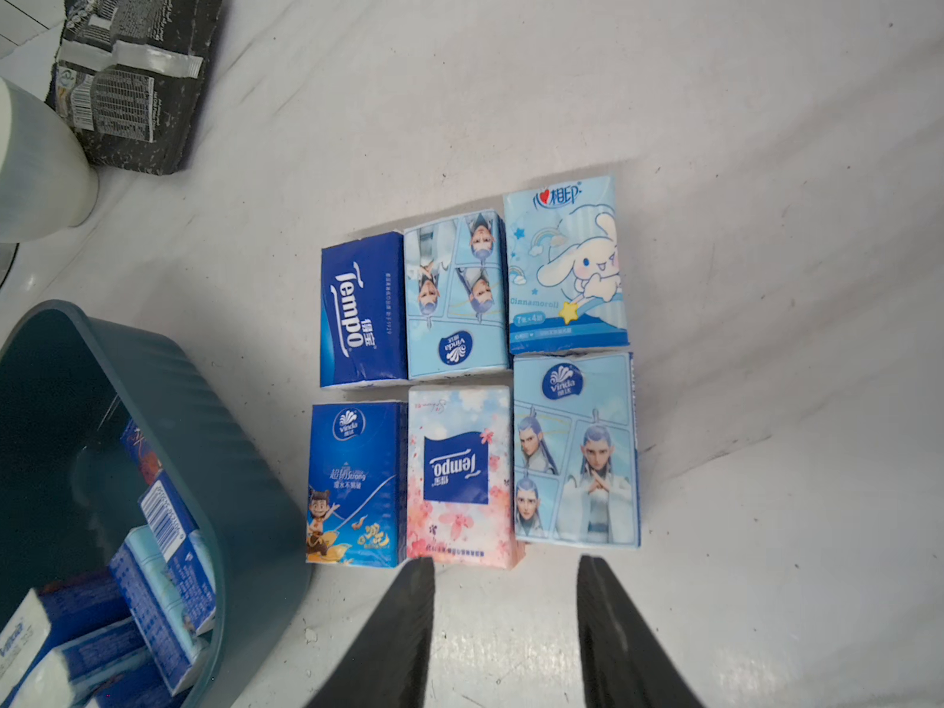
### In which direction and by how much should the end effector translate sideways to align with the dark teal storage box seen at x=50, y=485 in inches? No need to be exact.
Close to 13 in left.

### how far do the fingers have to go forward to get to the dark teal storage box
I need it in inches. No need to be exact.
Still 6 in.

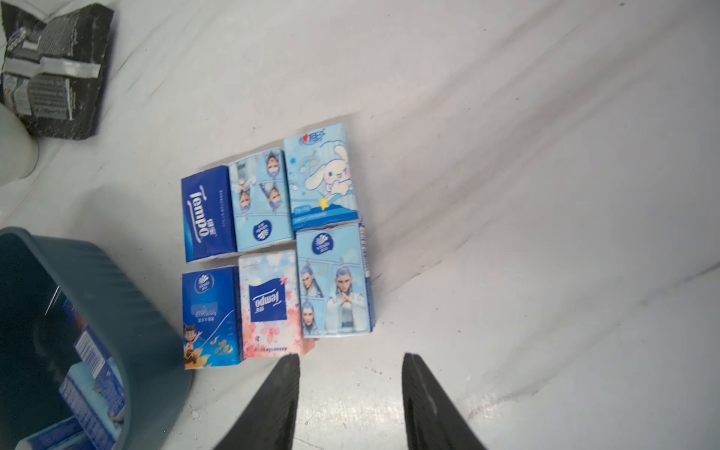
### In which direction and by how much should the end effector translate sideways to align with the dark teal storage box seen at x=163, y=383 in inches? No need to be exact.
Close to 6 in left.

